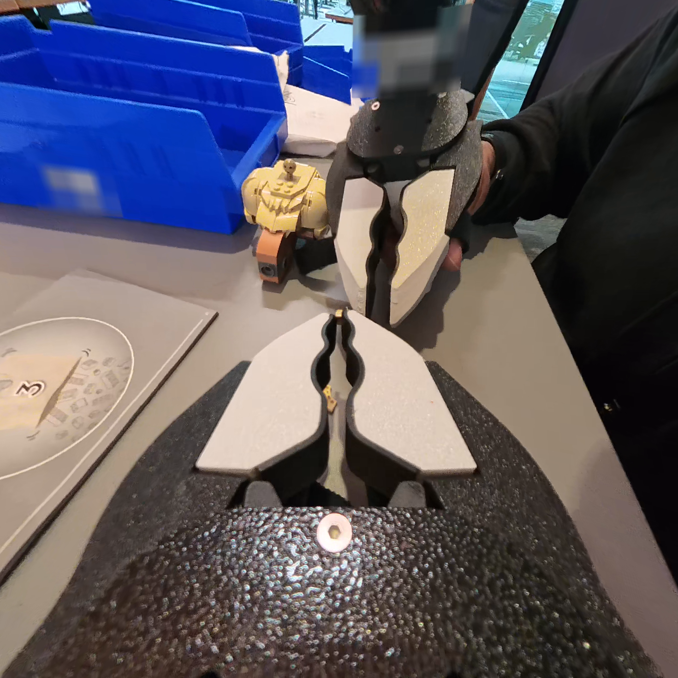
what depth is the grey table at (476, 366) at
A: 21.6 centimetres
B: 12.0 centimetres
A: 21.6 centimetres

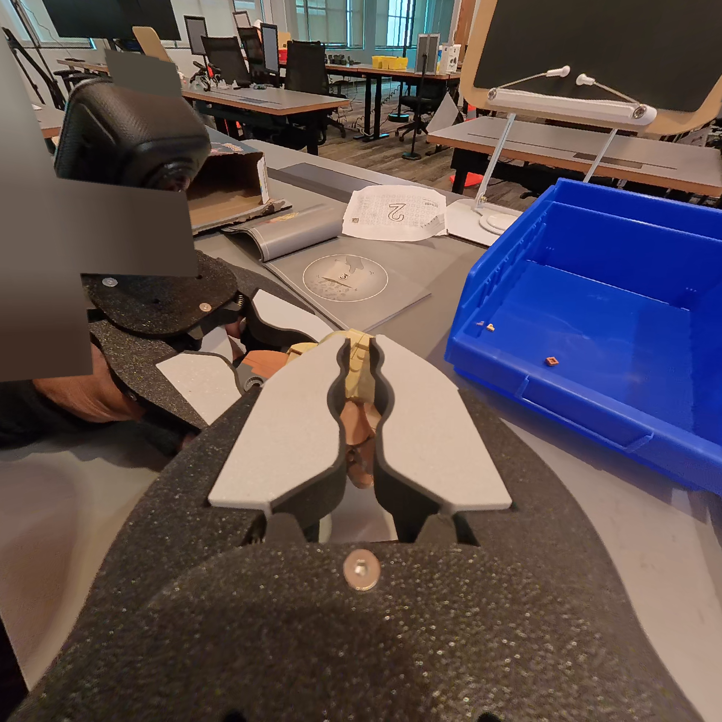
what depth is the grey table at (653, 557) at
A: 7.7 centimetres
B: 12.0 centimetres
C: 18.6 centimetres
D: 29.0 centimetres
C: 18.6 centimetres

